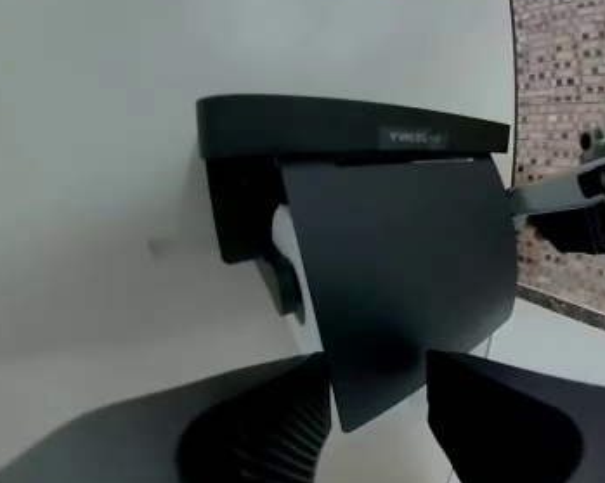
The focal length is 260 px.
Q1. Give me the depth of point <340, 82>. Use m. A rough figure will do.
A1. approximately 0.18m

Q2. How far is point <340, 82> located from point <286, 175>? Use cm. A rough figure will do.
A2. approximately 15cm

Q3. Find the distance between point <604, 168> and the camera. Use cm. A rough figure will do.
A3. approximately 11cm

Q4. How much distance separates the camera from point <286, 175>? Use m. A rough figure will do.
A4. approximately 0.09m

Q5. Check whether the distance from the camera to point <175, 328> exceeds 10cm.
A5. yes

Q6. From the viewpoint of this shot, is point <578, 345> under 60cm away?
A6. no

